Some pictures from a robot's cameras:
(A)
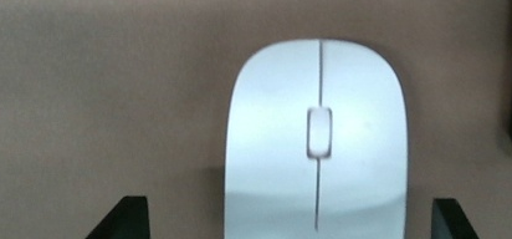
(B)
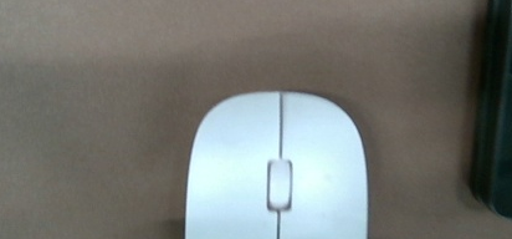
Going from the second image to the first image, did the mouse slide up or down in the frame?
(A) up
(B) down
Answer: A
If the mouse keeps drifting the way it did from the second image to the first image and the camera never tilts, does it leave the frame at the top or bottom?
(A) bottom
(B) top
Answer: B
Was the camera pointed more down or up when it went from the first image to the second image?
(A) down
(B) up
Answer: B
